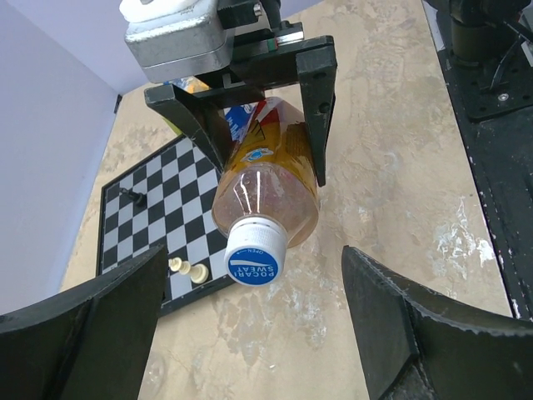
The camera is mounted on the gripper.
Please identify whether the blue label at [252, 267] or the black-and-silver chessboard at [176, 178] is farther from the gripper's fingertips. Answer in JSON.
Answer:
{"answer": "black-and-silver chessboard"}
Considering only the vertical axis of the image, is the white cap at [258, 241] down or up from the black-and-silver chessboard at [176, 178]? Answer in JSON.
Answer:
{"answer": "down"}
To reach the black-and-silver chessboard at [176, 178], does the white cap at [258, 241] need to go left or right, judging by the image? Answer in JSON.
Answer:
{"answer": "left"}
